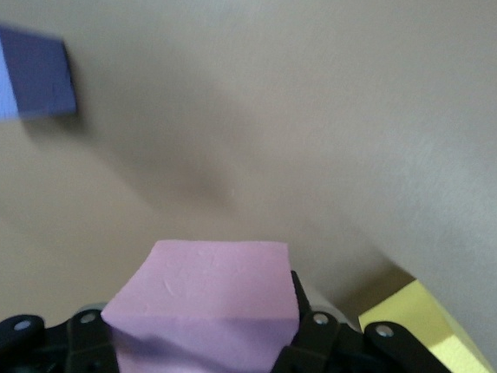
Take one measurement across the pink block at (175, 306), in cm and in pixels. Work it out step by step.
Physical size ≈ 6.7 cm
Endpoints: (107, 306), (297, 306)
Size in the image = 297 - 107 = 190 px
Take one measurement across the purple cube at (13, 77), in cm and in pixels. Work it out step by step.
Physical size ≈ 6.0 cm
Endpoints: (7, 26), (18, 117)
Size in the image = √((18 - 7)² + (117 - 26)²) = 92 px
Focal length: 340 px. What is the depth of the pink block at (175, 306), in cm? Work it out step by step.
Distance = focal length × physical size / size in the image = 340 × 6.7 / 190 = 12.0 cm
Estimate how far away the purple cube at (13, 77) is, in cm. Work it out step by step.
Distance = focal length × physical size / size in the image = 340 × 6.0 / 92 = 22.2 cm
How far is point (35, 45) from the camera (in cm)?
24.1
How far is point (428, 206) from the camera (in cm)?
25.4
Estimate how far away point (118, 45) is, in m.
0.26
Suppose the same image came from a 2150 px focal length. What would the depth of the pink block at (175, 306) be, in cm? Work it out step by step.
Distance = focal length × physical size / size in the image = 2150 × 6.7 / 190 = 75.8 cm
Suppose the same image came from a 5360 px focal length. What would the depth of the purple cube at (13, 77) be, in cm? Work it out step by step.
Distance = focal length × physical size / size in the image = 5360 × 6.0 / 92 = 349.6 cm
